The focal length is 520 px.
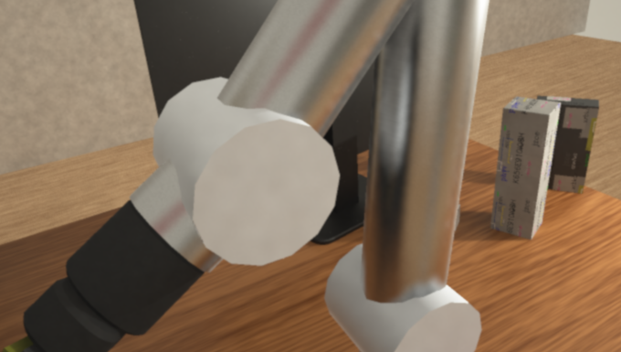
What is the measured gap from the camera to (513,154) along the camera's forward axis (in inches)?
32.05

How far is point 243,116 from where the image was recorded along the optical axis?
12.65 inches

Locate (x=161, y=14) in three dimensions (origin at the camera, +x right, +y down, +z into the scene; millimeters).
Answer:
(-190, -206, 647)

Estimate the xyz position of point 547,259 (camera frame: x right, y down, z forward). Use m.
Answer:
(0.362, 0.127, 0.812)

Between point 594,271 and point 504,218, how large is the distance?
0.15 meters

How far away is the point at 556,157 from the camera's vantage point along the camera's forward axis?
96.2cm

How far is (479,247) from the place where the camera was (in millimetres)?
849

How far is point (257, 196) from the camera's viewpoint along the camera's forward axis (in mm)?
328

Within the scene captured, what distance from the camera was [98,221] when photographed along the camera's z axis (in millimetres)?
992

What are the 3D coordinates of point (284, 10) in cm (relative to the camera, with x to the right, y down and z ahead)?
(-1.7, -10.7, 33.3)

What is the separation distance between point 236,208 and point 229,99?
0.242 feet

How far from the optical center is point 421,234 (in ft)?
1.41

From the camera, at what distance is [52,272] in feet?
2.81

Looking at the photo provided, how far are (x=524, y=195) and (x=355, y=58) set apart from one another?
59.0cm

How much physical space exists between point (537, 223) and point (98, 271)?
74.2cm

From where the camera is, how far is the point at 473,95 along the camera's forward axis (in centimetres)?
40.0
